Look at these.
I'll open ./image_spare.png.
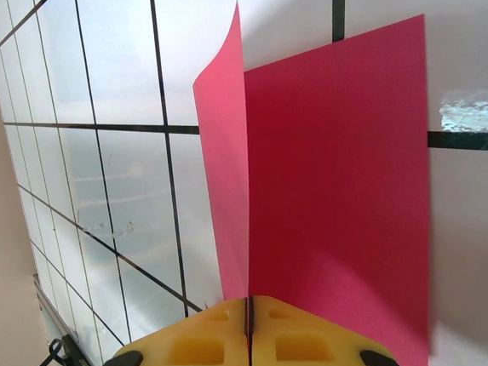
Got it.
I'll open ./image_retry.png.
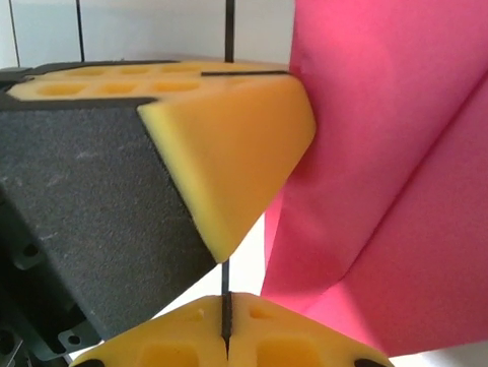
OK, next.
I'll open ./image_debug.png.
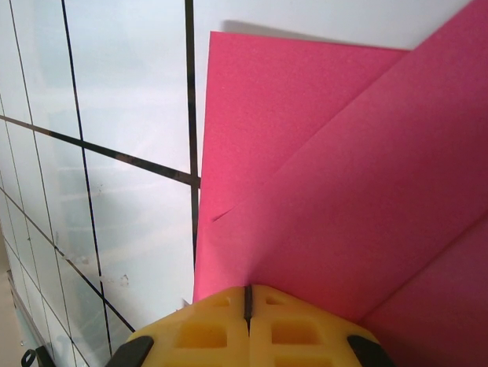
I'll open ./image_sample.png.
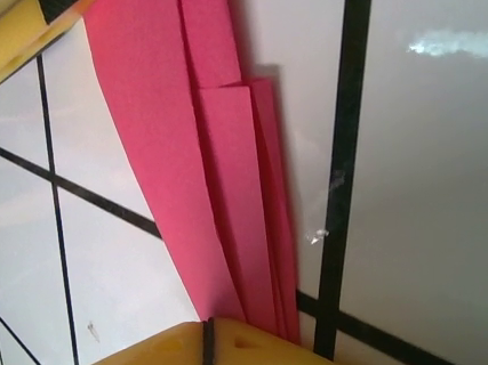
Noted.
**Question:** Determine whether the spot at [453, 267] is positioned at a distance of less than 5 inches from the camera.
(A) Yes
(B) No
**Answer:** A

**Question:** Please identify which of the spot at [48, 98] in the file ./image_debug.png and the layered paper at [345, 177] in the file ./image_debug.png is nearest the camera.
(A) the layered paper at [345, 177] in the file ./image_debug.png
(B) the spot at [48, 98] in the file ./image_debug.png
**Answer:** A

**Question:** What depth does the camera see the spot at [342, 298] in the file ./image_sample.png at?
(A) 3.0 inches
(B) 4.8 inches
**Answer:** A

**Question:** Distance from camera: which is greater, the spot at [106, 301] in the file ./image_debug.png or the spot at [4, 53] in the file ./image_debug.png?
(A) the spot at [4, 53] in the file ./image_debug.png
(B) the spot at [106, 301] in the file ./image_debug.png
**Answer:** A

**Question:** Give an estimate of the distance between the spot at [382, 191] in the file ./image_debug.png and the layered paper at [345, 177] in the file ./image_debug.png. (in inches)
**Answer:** 0.3 inches

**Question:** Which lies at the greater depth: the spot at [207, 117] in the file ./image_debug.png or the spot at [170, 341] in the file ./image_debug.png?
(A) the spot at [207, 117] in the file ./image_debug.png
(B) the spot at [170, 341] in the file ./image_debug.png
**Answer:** A

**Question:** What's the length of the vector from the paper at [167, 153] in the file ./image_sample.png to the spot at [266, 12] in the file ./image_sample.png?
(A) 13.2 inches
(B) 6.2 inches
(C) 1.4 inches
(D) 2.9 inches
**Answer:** C

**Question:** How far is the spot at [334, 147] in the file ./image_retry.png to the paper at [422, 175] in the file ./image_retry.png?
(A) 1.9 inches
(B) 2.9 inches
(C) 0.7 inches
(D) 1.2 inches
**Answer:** C

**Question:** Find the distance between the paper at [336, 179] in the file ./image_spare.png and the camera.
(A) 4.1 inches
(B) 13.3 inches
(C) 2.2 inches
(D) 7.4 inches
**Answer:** A

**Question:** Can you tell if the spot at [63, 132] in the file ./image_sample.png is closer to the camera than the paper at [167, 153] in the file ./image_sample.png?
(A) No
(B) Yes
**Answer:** A

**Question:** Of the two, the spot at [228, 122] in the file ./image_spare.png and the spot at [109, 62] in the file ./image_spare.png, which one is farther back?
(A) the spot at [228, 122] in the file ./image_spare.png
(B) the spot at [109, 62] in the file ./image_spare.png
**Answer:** B

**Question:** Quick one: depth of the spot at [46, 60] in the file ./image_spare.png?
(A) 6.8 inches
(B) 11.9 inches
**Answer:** B

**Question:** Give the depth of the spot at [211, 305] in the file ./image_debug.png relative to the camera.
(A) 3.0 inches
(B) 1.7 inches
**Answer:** A

